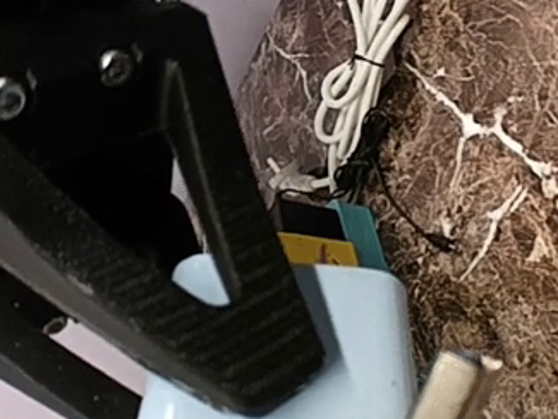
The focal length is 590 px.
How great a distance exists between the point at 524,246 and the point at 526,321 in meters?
0.042

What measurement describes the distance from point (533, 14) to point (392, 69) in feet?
0.488

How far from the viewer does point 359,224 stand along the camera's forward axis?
43.9 centimetres

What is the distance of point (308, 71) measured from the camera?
1.975 ft

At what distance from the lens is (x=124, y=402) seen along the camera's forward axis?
112mm

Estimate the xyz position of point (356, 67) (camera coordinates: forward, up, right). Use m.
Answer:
(0.452, 0.110, 0.062)

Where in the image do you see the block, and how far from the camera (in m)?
[337,400], 0.078 m

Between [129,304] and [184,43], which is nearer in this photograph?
[129,304]

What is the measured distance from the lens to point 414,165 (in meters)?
0.417

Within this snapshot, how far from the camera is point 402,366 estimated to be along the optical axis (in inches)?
3.36

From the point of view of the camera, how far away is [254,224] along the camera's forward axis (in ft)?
0.281

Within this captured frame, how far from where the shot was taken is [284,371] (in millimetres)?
76

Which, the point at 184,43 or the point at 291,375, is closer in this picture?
the point at 291,375

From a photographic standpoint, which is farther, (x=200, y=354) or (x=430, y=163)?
(x=430, y=163)

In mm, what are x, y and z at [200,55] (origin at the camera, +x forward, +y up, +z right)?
(105, 28, -14)

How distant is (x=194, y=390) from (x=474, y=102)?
13.43 inches

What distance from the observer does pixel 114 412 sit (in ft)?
0.360

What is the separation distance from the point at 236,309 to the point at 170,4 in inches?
2.57
